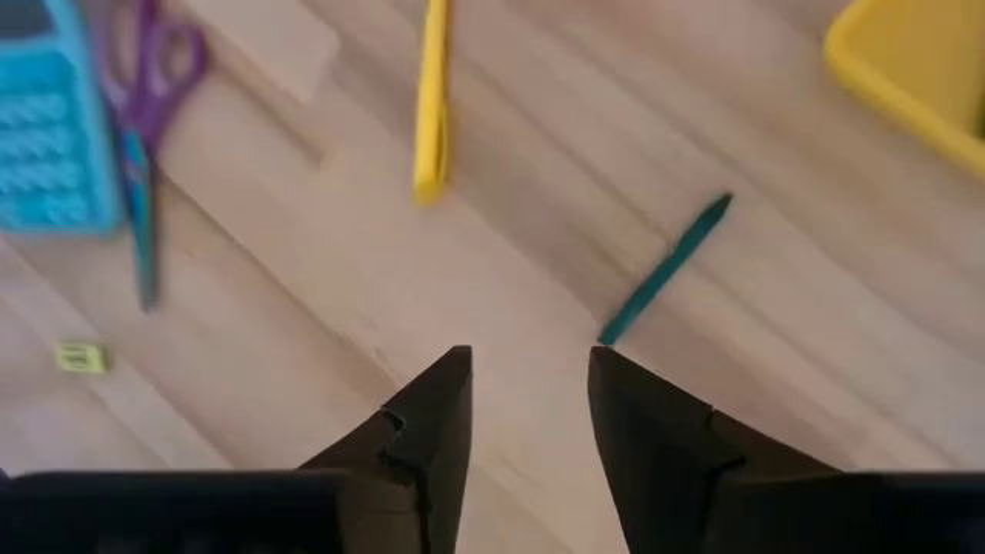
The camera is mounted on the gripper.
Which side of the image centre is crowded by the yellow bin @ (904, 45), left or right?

right

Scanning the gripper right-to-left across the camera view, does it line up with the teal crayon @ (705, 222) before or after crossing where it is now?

before

